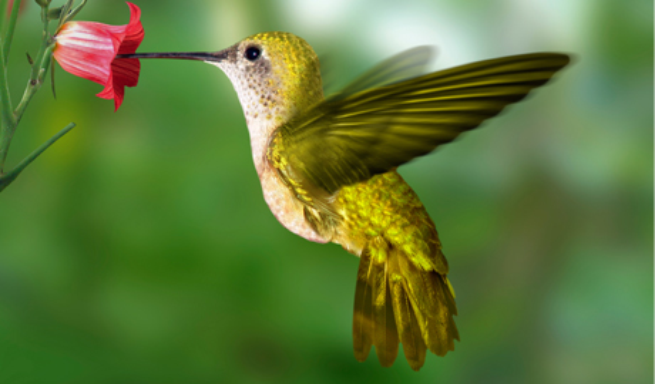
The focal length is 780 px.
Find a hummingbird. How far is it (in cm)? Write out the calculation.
Position in the image: (360, 168)
Opposite edges: (296, 36), (446, 352)
Apparent size = sqrt((446 - 296)^2 + (352 - 36)^2) = 350 px
True size ≈ 6.8 cm
Depth = focal length * true size / apparent size = 780 * 6.8 / 350 = 15.2 cm
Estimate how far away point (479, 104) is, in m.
0.131
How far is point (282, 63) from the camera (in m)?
0.153
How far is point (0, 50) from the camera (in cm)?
13.6
